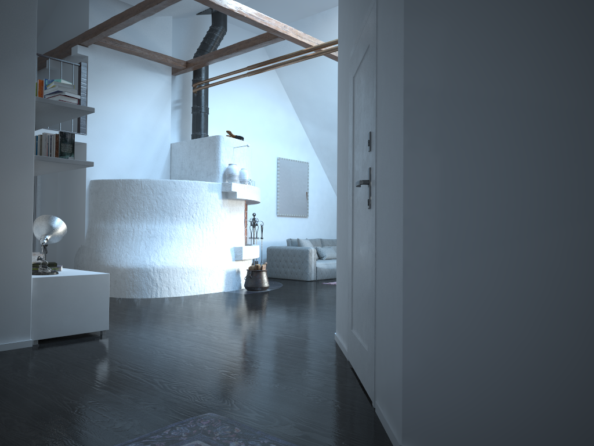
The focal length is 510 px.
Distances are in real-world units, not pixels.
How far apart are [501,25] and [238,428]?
1886mm

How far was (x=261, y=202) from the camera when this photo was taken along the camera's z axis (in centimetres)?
1019

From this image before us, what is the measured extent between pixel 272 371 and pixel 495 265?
71.4 inches

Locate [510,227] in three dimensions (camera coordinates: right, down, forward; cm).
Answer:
(71, 1, 172)

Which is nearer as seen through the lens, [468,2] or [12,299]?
[468,2]

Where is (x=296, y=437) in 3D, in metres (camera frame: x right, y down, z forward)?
(0.00, 0.90, 2.15)

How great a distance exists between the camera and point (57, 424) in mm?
2276

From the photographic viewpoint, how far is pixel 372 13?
106 inches

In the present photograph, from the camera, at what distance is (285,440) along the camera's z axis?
212cm

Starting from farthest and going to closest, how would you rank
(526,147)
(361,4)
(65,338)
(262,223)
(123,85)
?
(262,223), (123,85), (65,338), (361,4), (526,147)

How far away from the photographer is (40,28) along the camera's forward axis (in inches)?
330

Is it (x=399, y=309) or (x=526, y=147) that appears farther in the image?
(x=399, y=309)

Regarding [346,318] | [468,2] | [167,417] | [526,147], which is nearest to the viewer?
[526,147]

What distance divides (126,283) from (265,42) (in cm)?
376

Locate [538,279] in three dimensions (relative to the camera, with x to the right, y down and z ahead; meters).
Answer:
(0.78, 0.18, 1.66)

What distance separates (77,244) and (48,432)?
18.7 feet

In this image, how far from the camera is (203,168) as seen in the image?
7.81m

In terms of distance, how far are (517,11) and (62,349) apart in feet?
11.6

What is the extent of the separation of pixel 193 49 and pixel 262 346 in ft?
21.7

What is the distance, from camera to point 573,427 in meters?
1.58

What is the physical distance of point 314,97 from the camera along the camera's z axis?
10425 millimetres

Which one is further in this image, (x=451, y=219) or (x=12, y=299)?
(x=12, y=299)

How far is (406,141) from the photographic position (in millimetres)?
1987
